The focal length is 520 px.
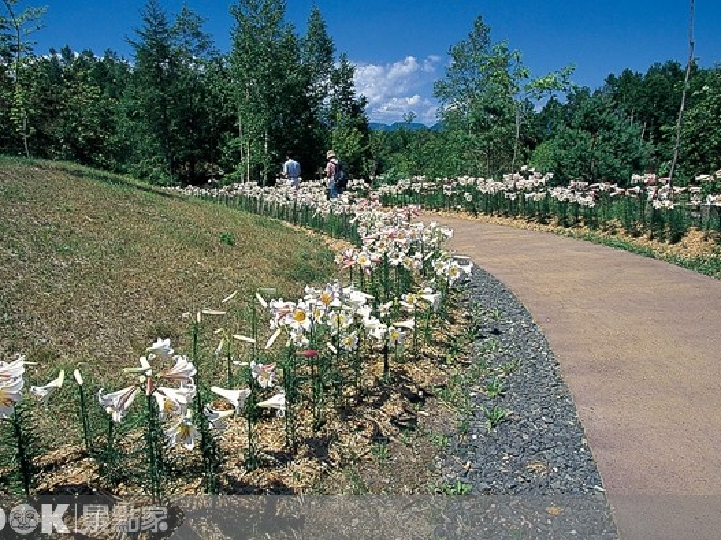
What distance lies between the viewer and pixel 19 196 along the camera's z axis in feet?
22.2

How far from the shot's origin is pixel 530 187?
11004 mm

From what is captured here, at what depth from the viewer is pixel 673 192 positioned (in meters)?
8.92

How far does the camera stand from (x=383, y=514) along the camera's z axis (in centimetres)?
227

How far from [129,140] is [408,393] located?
95.3 feet

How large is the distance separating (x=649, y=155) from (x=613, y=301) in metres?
9.62

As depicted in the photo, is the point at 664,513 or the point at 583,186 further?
the point at 583,186

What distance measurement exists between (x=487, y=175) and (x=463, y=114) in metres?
8.42

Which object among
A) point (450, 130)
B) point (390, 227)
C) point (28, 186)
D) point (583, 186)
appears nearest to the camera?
point (390, 227)

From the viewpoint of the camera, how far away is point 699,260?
285 inches

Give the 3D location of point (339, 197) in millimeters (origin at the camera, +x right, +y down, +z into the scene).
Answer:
(-397, -1389, 9961)

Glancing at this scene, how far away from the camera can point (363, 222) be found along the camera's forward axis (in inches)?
240

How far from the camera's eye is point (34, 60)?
1653 centimetres

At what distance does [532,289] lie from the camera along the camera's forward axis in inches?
227

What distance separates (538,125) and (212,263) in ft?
58.9

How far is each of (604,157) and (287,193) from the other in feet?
23.9

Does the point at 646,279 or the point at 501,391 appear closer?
the point at 501,391

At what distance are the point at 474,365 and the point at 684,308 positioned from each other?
101 inches

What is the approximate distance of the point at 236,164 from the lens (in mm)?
29544

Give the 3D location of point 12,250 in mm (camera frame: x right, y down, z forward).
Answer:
(-3567, -197, 5210)

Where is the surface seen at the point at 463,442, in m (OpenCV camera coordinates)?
(0.56, 0.94, 2.85)

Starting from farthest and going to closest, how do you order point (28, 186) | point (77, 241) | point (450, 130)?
point (450, 130) > point (28, 186) > point (77, 241)

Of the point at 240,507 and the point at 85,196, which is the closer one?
the point at 240,507
